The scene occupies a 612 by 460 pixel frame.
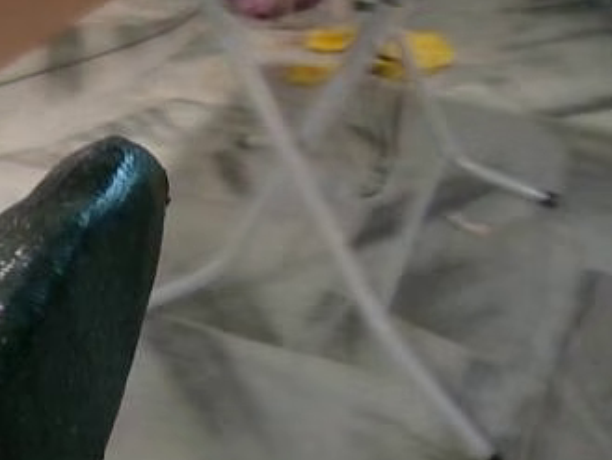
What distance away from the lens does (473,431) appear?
37.43 inches

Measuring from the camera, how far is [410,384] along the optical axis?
1.05 m

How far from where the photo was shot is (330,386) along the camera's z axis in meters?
1.05

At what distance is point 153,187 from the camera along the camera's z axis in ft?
0.33

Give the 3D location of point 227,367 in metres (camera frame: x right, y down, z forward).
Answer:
(-0.107, 0.188, 1.073)

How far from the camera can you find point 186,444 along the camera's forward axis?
0.99m

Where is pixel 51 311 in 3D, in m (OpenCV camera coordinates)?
(-0.022, 0.007, 0.069)

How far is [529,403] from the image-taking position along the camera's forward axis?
3.374 ft

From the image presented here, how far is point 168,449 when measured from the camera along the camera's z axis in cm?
98.2

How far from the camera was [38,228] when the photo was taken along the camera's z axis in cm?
7.5

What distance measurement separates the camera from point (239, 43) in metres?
0.79

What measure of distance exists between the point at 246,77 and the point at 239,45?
3.5 centimetres

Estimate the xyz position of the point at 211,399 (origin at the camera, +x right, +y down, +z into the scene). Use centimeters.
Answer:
(-12.5, 22.2, 103.4)
